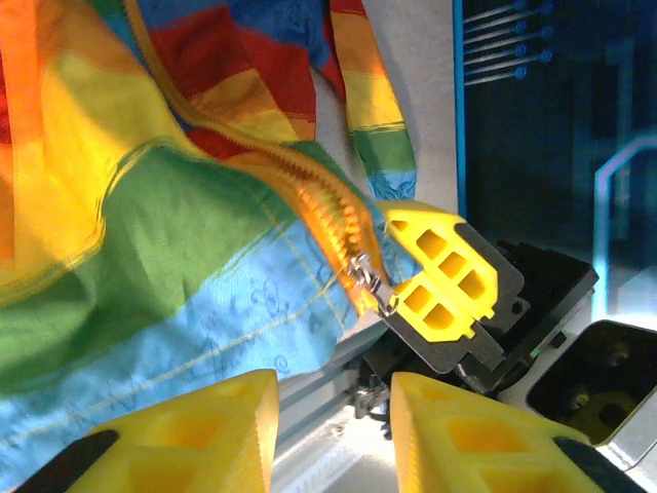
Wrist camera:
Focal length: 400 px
- Which one is deeper in the image, the zipper at (x=319, y=212) or the point at (x=515, y=77)?
- The point at (x=515, y=77) is farther.
- How far into the scene is the point at (x=129, y=317), counting from the camera in cm?
- Depth: 18.6 centimetres.
- In three-dimensional space, how far apart are the point at (x=420, y=332) and the zipper at (x=319, y=212) in cm?
- Around 6.4 centimetres, point to point.
- What's the distance from my viewpoint to the point at (x=420, y=332) in cm?
- 15.9 centimetres or so.
- does the camera sit more than 9 centimetres from the point at (x=341, y=320)
- yep
- Estimate depth: the point at (x=393, y=137). I need it in cm.
- The camera is 48.2 centimetres from the point at (x=393, y=137).
- What's the distance to the point at (x=24, y=356) from the camera position in cm?
- Close to 18.3 centimetres.
- Give the depth of the point at (x=393, y=463) relative to the camera. I need it in cm.
- Its depth is about 52.7 centimetres.
